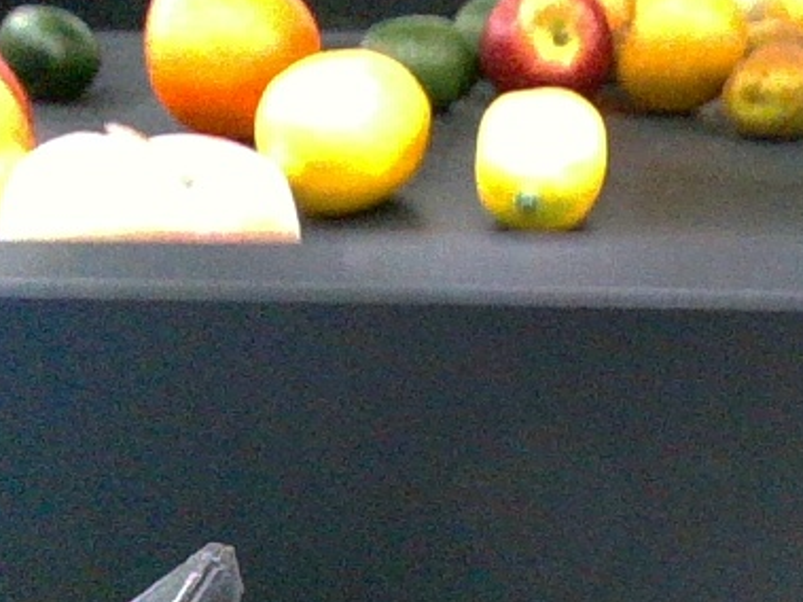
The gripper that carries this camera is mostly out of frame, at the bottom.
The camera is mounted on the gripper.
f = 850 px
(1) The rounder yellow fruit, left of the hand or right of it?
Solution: Left.
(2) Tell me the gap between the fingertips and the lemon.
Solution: 27.5 centimeters.
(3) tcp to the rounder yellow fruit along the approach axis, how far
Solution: 28.9 centimeters.
